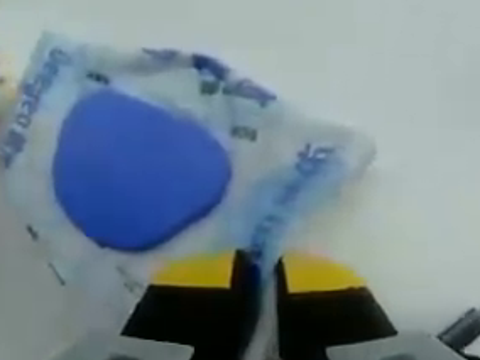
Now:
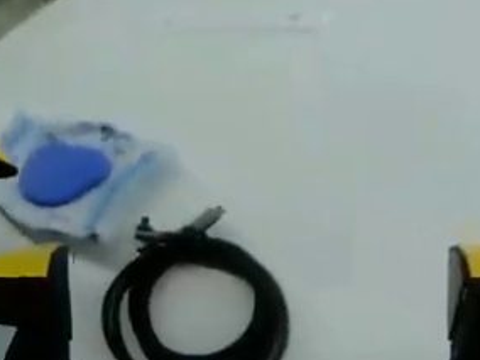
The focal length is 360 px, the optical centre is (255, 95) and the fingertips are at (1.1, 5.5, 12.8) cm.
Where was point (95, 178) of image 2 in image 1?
[206, 196]
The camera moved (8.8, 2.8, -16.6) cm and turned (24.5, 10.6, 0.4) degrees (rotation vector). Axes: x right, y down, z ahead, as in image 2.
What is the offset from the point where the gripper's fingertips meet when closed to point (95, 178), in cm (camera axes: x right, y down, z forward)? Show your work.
Same point in image 1: (206, 196)
Lens distortion: large, but it mostly cancels out here
Corrected for the turn = (206, 196) rotated by (-24.5, -10.6, -0.4) degrees = (113, 412)
Parallax in y = 412 − 178 = 234 px
Pixels from centre = 412 − 95 = 317 px
Depth = (focal length × move down − pixels from centre × move ahead) / parallax = (360 × 2.8 − 317 × (-16.6)) / 234 = (1008 − (-5262.2)) / 234 = 6270.2 / 234 = 26.8 cm
Right of the camera ≈ -13.1 cm
Down from the camera ≈ 6.8 cm
Offset = (right, down, depth) − fingertips = (-13.1, 6.8, 26.8) − (1.1, 5.5, 12.8) = (-14.2, 1.3, 14.0) cm
Would the fingertips close on that exact spot? no
